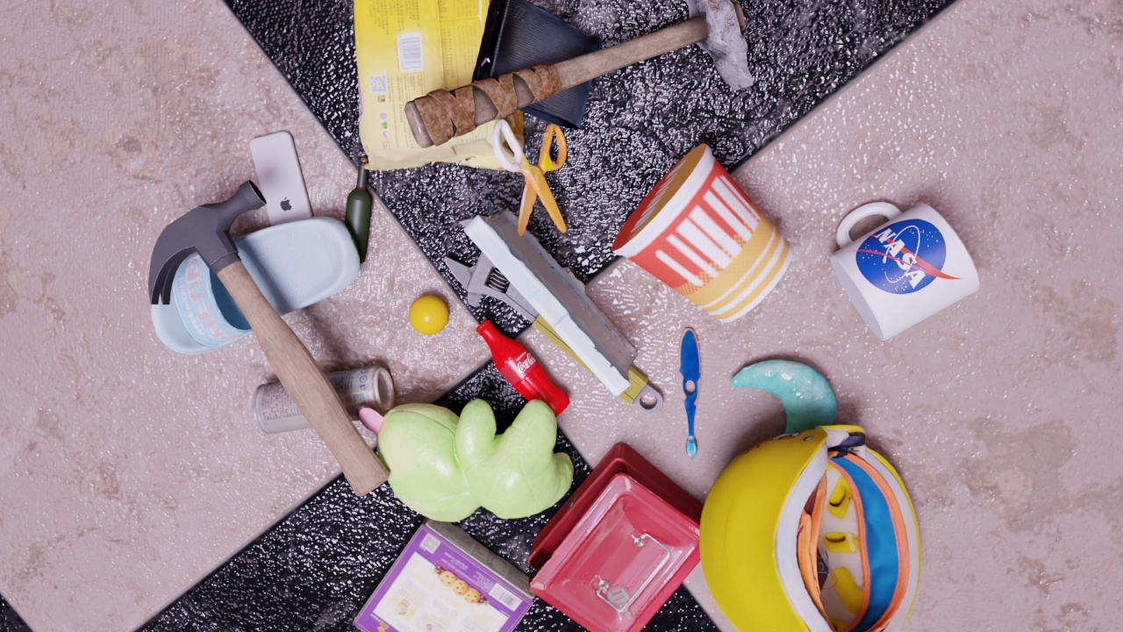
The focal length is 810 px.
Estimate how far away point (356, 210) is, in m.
0.795
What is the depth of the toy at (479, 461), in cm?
79.2
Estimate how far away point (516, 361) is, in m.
0.792
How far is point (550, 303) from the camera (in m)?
0.722
